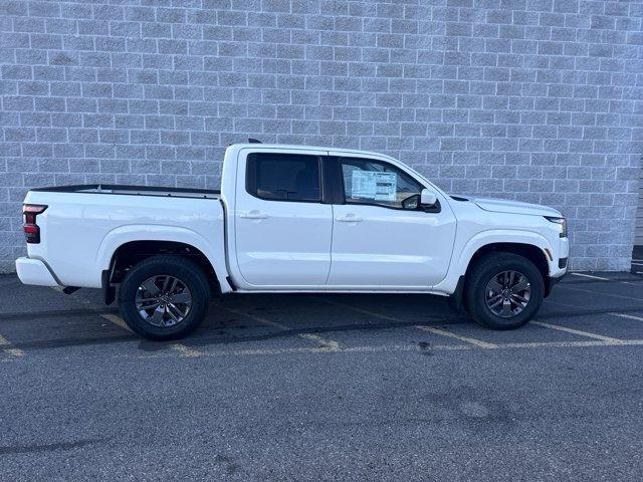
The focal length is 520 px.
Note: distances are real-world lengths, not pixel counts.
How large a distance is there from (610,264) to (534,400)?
6.30 m

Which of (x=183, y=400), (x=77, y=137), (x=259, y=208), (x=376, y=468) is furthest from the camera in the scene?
(x=77, y=137)

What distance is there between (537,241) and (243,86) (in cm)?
503

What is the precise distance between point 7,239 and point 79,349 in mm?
4312

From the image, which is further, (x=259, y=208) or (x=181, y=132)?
(x=181, y=132)

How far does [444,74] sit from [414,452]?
22.3 ft

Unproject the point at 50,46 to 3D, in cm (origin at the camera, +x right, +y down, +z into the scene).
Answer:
(-407, -292, 786)

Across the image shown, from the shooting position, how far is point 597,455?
10.7 feet

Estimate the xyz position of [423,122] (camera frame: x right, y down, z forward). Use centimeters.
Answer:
(168, -196, 861)

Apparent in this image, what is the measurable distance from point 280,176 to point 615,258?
22.6 ft

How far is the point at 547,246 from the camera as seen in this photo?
18.4ft

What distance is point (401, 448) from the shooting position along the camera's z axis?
3322 millimetres

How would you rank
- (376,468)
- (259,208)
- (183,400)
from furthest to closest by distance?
(259,208) > (183,400) > (376,468)

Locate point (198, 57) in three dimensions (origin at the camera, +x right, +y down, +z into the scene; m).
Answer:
(-1.90, -2.84, 8.09)

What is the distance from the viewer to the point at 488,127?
28.7 ft

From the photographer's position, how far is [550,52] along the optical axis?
28.5ft

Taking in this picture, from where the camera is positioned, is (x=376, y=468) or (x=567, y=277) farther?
(x=567, y=277)

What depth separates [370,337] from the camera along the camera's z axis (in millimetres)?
5430

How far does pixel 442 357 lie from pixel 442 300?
227cm

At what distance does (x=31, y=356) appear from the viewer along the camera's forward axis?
4.78 metres

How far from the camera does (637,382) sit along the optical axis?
14.4ft

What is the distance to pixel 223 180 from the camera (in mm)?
5215
